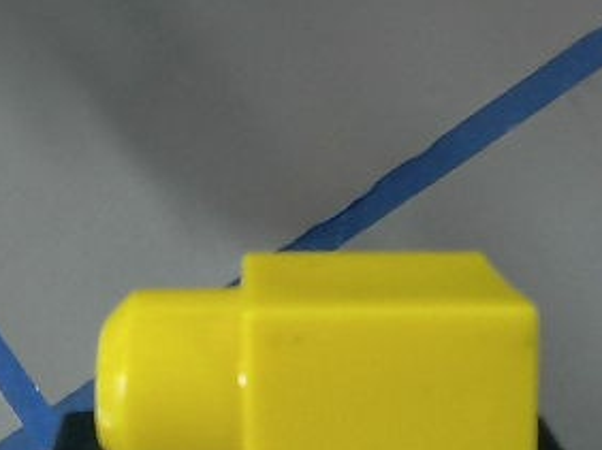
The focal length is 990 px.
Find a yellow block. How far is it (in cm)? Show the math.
Position in the image: (355, 387)
Endpoints: (99, 430), (534, 430)
Size in pixels = 534 - 99 = 435 px
Real size ~ 6.0 cm
Depth = focal length * real size / size in pixels = 990 * 6.0 / 435 = 13.7 cm
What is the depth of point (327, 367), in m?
0.133
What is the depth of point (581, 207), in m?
0.313
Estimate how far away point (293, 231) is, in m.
0.321
